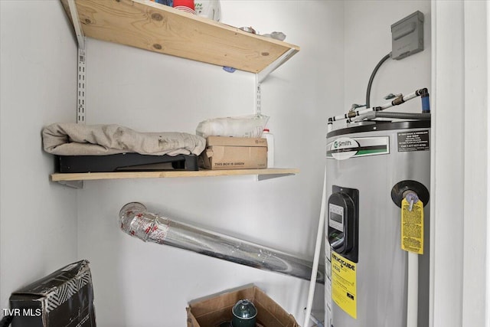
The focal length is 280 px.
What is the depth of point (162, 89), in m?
1.283
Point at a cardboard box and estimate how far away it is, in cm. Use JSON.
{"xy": [234, 153], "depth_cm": 112.5}
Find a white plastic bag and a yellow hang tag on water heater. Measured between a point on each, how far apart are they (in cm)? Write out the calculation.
White plastic bag: pixel (233, 126), depth ≈ 115.7 cm
Yellow hang tag on water heater: pixel (412, 227), depth ≈ 81.1 cm
Gap across the image ≈ 63.5 cm
Depth gap = 115.7 - 81.1 = 34.6 cm
Straight-line distance = sqrt(gap across the image^2 + depth gap^2) = sqrt(63.5^2 + 34.6^2) = 72.3 cm
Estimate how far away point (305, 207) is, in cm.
164.9
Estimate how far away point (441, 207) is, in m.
0.628
